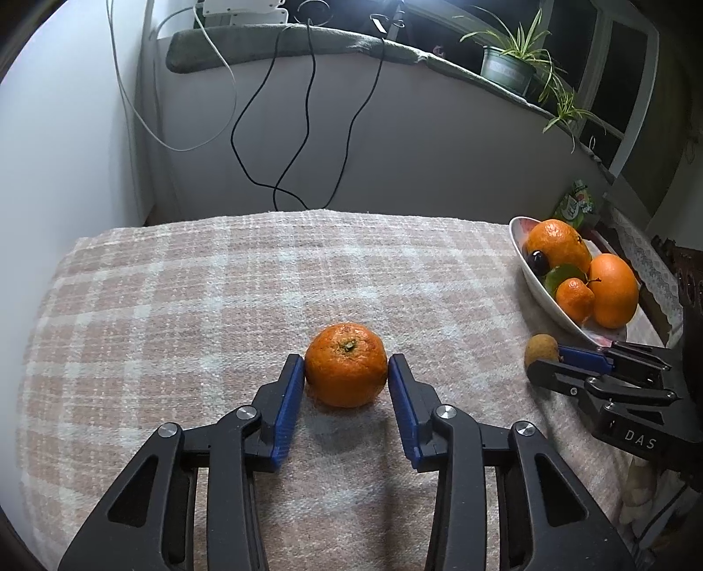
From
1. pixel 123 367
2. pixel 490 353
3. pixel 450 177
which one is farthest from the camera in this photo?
pixel 450 177

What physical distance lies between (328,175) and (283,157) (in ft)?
0.33

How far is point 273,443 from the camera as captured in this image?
70 millimetres

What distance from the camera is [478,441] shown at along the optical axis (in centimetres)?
6.2

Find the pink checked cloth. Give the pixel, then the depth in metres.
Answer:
(198,307), 0.143 metres

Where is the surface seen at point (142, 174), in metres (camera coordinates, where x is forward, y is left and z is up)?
(0.331, 0.350, 0.201)

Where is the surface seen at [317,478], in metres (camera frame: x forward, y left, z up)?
(0.098, 0.013, -0.082)

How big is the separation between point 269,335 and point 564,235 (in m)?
0.26

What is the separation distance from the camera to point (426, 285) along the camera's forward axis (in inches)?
7.58

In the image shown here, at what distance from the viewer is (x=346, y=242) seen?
20.7 centimetres

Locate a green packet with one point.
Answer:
(576,204)

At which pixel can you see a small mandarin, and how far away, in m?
(348, 378), 0.107 m

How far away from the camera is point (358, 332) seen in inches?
4.69

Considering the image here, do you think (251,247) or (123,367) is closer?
(123,367)

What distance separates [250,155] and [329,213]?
280mm

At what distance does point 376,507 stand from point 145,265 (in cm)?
20.3

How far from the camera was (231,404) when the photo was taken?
11.2 cm

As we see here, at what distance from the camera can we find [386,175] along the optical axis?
524mm

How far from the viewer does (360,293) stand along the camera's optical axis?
0.17m

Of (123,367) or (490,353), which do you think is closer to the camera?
(123,367)
